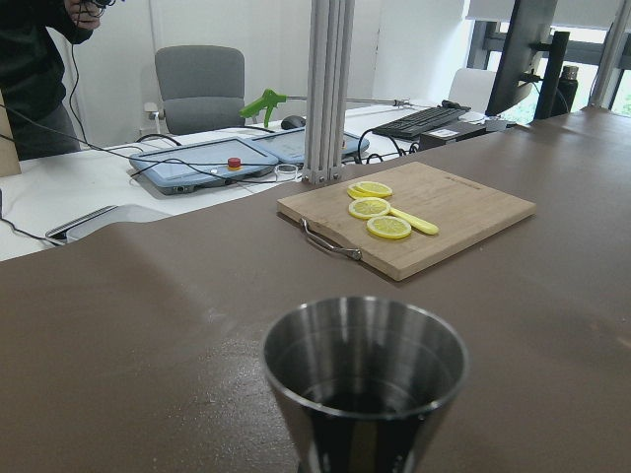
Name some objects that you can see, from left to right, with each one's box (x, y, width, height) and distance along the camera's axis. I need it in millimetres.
blue plastic case: [129, 137, 149, 57]; 1023 mm
gray office chair: [155, 45, 90, 89]; 2345 mm
red emergency stop button: [228, 158, 14, 12]; 1024 mm
green grabber tool: [240, 89, 48, 38]; 1412 mm
blue plastic case: [250, 127, 120, 38]; 1225 mm
wooden cutting board: [278, 163, 257, 118]; 670 mm
black computer mouse: [281, 115, 25, 15]; 1452 mm
lemon slice: [348, 197, 42, 23]; 648 mm
lemon slice: [353, 181, 40, 17]; 706 mm
lemon slice: [367, 216, 44, 23]; 595 mm
black keyboard: [373, 106, 93, 34]; 1454 mm
yellow knife: [389, 207, 50, 28]; 602 mm
black computer monitor: [486, 0, 83, 119]; 1188 mm
black bottle: [551, 65, 27, 51]; 1463 mm

